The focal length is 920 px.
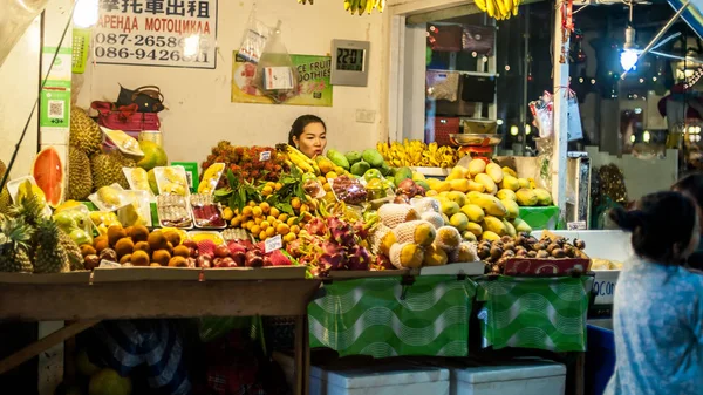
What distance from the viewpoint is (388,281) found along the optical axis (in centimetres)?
505

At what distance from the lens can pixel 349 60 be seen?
25.6ft

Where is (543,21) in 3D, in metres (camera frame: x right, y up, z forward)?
(1.95, 1.79, 9.37)

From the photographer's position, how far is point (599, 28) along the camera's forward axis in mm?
10219

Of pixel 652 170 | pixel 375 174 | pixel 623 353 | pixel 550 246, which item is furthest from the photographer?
pixel 652 170

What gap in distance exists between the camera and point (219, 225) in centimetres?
588

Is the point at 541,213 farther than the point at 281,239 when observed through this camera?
Yes

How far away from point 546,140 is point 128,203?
10.1ft

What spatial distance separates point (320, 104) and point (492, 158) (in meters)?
1.53

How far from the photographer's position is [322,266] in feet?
16.1

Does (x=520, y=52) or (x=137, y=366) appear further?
(x=520, y=52)

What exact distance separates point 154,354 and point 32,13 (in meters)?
1.85

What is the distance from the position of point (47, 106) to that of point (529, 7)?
531cm

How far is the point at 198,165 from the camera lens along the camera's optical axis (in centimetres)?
729

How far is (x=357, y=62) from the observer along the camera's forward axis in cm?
784

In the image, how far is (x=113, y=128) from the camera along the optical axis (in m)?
6.76

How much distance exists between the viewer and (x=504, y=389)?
5168 millimetres

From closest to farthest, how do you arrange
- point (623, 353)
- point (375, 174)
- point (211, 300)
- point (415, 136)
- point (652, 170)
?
point (623, 353) < point (211, 300) < point (375, 174) < point (415, 136) < point (652, 170)

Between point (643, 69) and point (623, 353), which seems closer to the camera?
point (623, 353)

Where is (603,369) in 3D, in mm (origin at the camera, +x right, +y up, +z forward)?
(1570, -1071, 5715)

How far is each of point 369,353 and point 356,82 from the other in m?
3.37

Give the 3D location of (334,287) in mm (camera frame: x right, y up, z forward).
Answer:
(-91, -482, 4910)

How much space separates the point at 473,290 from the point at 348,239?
812 millimetres
